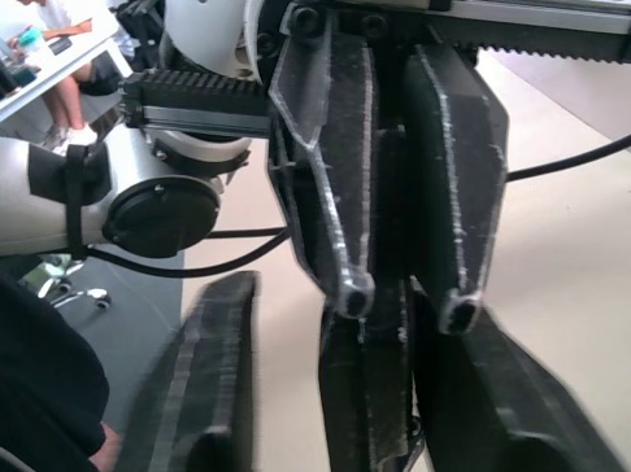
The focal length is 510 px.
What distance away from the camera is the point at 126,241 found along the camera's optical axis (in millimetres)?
272

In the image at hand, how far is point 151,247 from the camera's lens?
27.7cm

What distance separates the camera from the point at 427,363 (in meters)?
0.078

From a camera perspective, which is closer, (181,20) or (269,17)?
(269,17)

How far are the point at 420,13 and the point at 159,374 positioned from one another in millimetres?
81

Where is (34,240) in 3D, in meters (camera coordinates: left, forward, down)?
(0.152, 0.266, 0.003)

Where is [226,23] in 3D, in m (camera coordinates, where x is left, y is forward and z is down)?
(0.031, 0.176, -0.075)

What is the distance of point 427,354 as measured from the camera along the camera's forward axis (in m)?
0.078

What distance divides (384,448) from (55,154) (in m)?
0.266

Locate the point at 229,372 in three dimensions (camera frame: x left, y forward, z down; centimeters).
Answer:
(1.1, 6.4, 1.8)

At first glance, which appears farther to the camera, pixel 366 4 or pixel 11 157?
pixel 11 157

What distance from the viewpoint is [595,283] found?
319 mm

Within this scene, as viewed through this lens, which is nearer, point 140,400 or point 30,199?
point 140,400

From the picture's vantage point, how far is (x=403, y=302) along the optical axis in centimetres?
7.6

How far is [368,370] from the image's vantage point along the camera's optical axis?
7.5 centimetres

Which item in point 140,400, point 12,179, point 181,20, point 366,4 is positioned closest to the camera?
point 140,400

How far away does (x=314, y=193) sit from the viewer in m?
0.070

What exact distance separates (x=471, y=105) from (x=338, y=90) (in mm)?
21

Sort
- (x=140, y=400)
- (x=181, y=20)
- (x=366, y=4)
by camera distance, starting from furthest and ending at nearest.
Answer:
1. (x=181, y=20)
2. (x=366, y=4)
3. (x=140, y=400)

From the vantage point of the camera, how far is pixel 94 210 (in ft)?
0.882

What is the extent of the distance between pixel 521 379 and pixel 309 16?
0.235 ft

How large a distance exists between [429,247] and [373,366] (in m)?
0.020
